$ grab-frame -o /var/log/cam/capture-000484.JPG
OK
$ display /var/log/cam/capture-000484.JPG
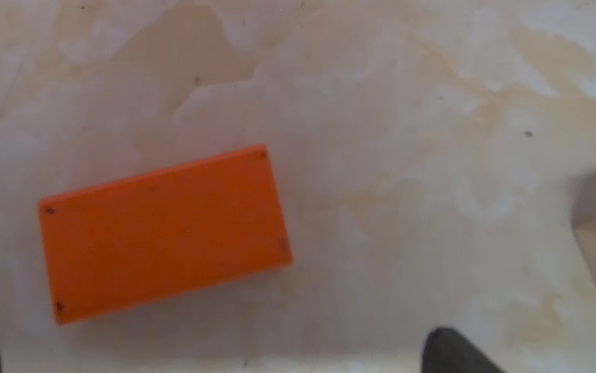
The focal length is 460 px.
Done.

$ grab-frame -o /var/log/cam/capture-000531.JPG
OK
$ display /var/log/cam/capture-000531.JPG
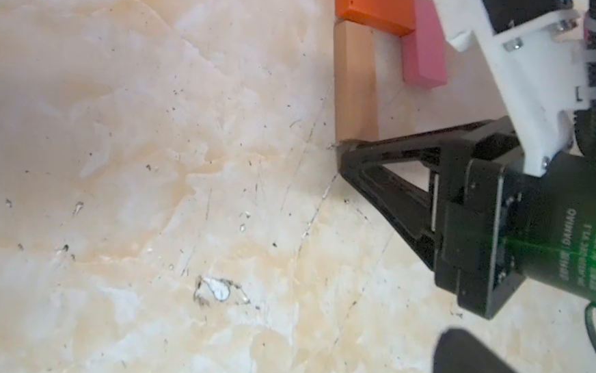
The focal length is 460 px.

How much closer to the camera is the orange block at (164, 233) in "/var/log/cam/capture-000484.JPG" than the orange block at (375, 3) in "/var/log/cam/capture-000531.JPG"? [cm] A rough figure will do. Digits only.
20
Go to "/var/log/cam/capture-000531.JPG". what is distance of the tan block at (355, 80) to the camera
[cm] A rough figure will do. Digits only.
31
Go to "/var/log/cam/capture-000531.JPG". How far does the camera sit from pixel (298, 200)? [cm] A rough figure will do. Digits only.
29
